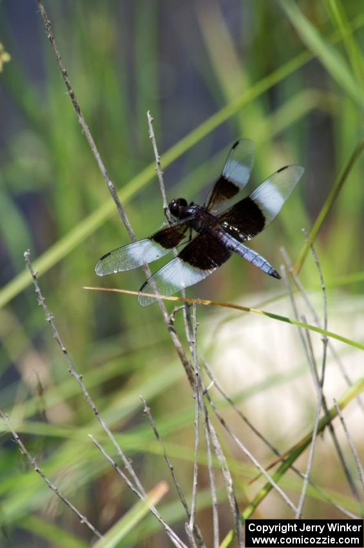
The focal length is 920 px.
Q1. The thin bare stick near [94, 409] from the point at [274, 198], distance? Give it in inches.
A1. Approx. 5.1 inches.

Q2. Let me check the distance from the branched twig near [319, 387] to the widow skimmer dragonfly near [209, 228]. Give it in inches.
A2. Approx. 3.8 inches.

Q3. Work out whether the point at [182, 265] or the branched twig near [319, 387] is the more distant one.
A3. The point at [182, 265].

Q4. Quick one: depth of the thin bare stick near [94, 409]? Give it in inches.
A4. Approx. 9.8 inches.

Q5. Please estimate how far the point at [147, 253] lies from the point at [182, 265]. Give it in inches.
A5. Approx. 0.6 inches.

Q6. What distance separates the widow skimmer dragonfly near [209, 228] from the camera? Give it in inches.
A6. Approx. 13.5 inches.

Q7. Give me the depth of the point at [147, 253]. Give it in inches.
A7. Approx. 12.4 inches.

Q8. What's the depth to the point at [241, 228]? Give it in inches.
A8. Approx. 14.0 inches.

